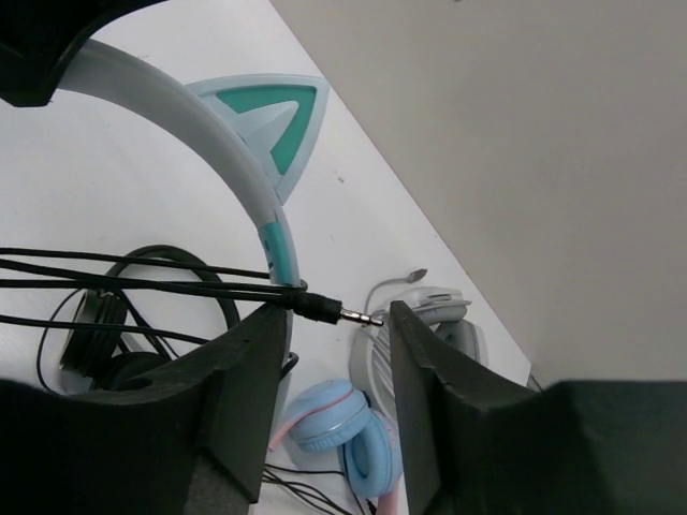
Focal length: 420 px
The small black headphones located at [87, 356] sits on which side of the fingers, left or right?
Left
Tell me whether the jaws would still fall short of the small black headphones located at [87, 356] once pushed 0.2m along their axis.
No
